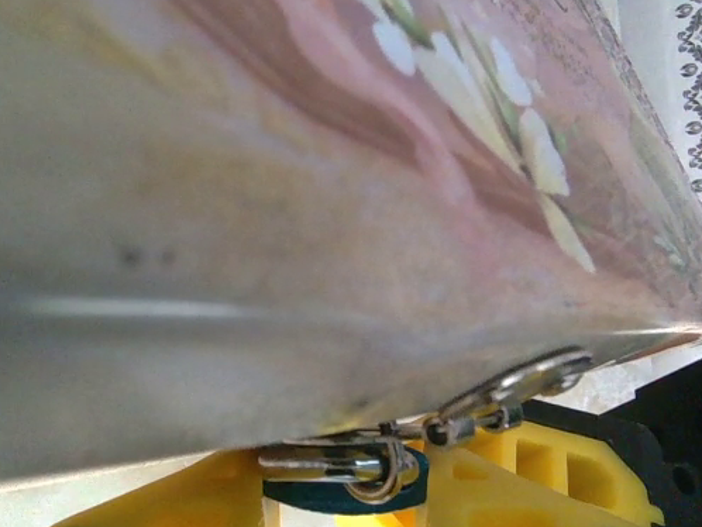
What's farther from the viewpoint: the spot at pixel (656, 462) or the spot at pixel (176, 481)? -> the spot at pixel (656, 462)
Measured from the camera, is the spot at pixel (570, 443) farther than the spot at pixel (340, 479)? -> yes
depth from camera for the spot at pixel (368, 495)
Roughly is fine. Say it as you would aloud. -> eight centimetres
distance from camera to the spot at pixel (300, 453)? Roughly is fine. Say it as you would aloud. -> eight centimetres
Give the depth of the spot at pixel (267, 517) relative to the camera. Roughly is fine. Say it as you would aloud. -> seven centimetres
